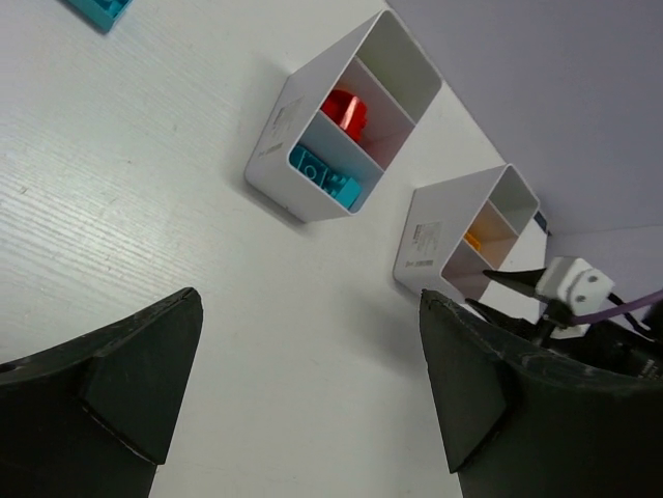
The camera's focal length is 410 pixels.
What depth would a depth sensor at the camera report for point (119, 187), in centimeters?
31.5
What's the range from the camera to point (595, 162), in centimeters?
71.3
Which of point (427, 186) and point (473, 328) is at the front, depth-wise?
point (473, 328)
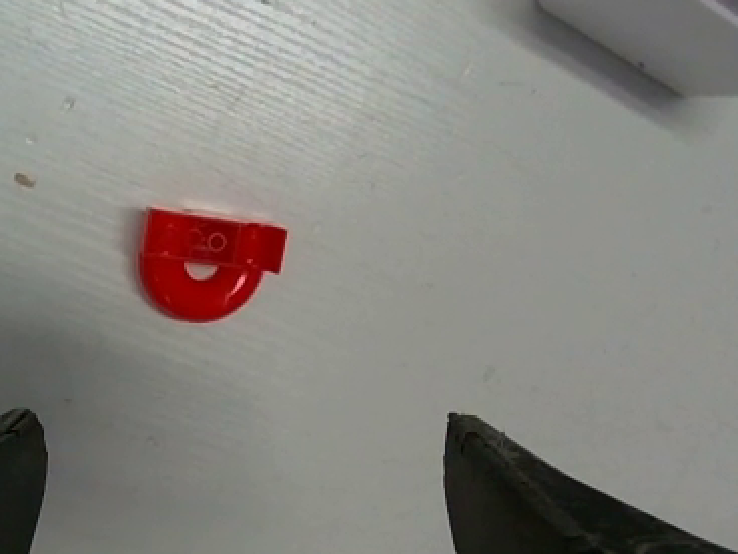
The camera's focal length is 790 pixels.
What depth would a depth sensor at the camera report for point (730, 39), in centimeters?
27.7
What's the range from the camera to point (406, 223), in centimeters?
31.1
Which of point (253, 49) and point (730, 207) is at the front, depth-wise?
point (253, 49)
